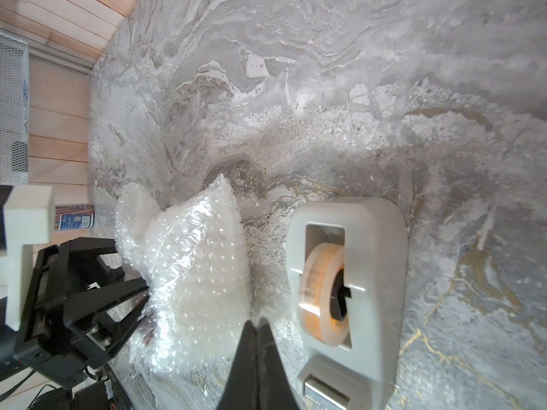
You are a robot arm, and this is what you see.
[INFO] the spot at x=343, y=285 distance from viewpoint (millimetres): 120
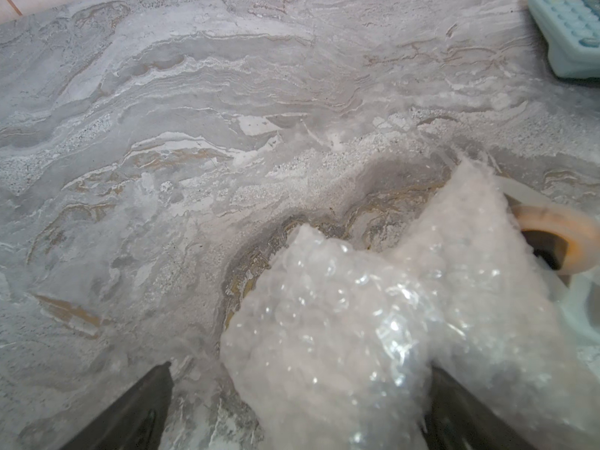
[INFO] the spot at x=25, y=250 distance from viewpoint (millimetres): 168
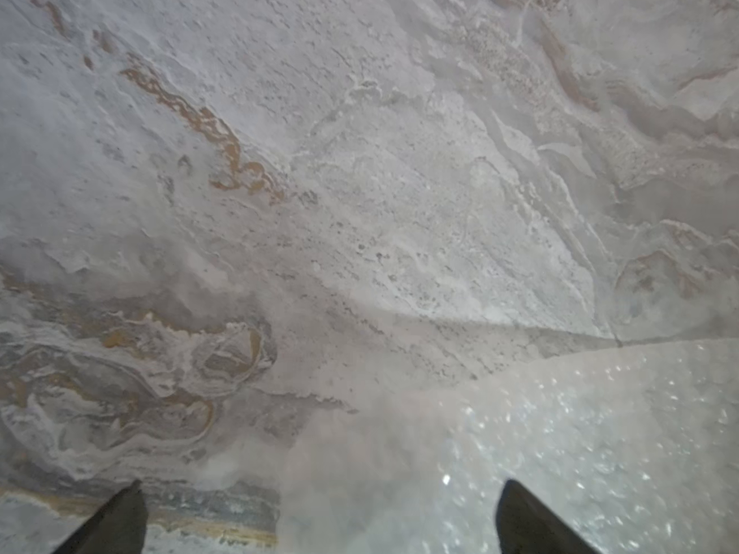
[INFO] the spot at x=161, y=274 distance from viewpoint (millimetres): 122
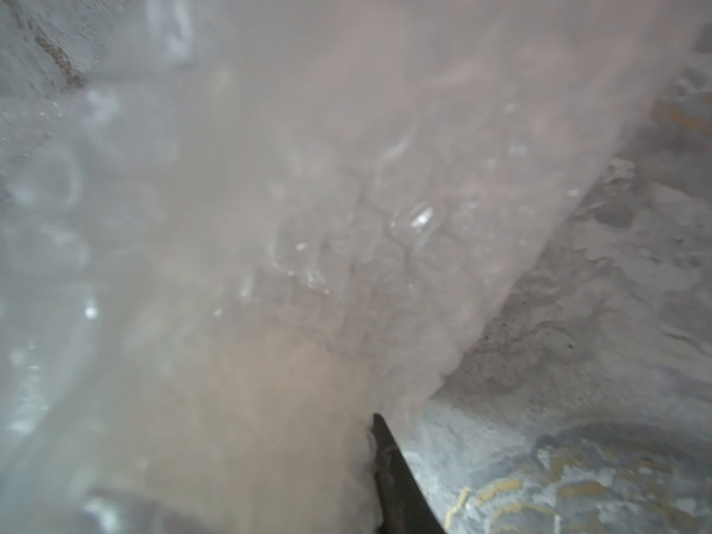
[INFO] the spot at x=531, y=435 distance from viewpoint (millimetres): 111
